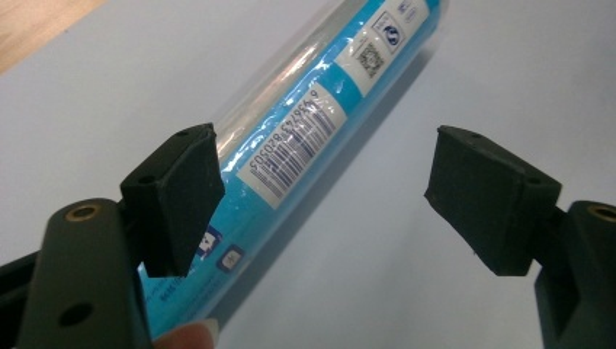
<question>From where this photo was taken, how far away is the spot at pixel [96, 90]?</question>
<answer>21.2 cm</answer>
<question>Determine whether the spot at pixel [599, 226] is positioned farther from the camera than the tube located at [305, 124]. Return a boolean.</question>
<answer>false</answer>
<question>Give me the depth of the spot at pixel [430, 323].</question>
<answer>17.6 cm</answer>
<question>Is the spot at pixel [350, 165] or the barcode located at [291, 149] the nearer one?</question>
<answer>the barcode located at [291, 149]</answer>
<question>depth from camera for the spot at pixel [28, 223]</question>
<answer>17.9 cm</answer>
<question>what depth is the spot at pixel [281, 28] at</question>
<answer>24.0 cm</answer>
